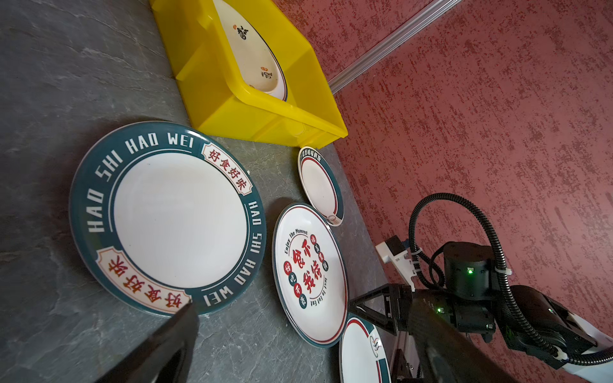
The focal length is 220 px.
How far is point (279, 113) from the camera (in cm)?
28.6
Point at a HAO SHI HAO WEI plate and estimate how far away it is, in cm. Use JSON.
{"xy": [169, 222], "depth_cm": 20.3}
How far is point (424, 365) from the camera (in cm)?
8.4
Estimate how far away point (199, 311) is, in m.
0.18
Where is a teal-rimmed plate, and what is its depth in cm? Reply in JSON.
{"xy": [320, 184], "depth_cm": 51.0}
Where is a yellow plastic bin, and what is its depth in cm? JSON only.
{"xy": [233, 110], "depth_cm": 25.3}
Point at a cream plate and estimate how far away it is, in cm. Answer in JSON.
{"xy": [365, 367], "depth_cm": 38.0}
